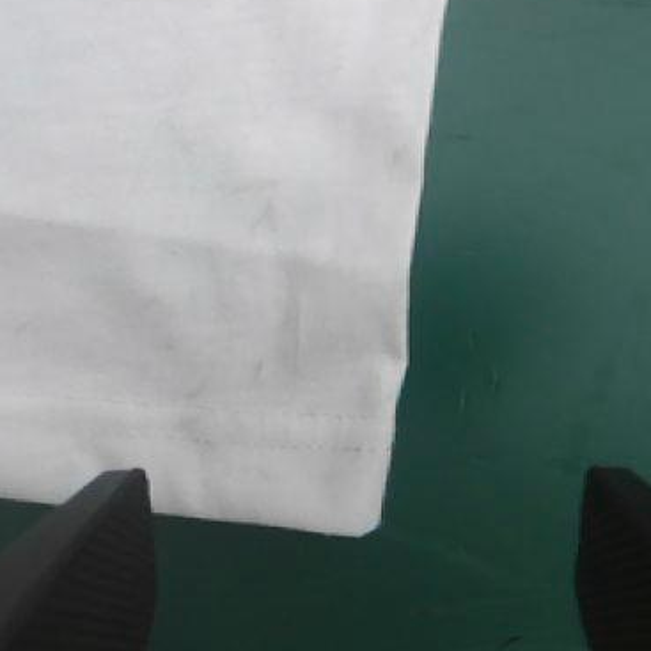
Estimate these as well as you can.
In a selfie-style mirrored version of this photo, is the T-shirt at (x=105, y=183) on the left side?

No.

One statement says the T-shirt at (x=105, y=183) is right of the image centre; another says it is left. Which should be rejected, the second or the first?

The first.

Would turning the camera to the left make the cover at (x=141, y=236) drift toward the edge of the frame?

No.

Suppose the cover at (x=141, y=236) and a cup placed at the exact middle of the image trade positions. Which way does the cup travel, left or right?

Left.

